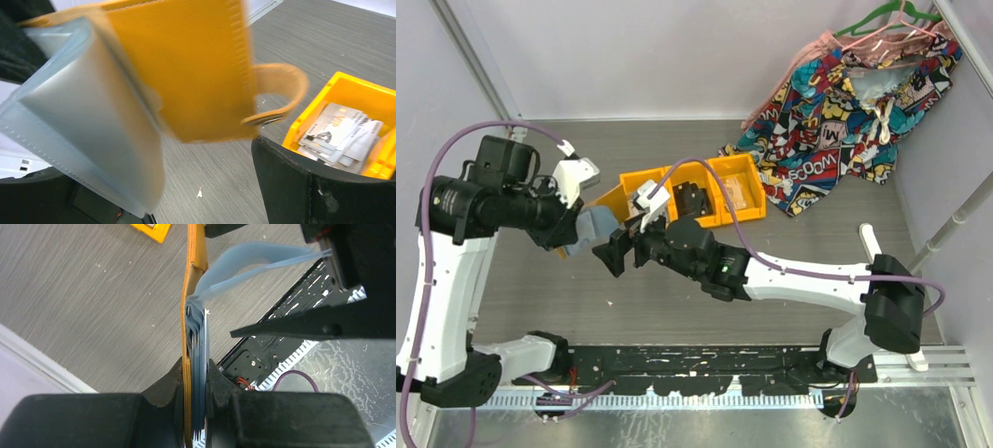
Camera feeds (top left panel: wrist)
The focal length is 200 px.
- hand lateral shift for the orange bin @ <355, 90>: Right by 27.7 cm.
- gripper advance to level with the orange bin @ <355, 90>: 16.7 cm.
